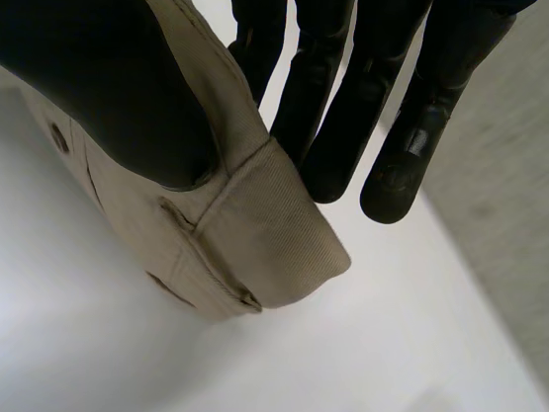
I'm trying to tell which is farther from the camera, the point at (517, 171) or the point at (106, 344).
The point at (517, 171).

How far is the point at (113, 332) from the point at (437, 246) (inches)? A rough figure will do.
23 in.

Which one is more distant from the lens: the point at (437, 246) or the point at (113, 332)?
The point at (437, 246).

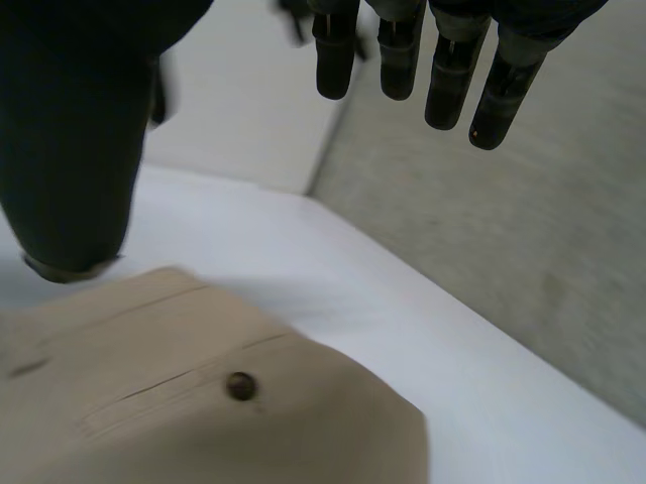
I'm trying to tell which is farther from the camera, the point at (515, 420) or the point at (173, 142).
The point at (173, 142).

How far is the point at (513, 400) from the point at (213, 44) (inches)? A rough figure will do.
26 in.

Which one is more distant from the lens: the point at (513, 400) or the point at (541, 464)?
The point at (513, 400).

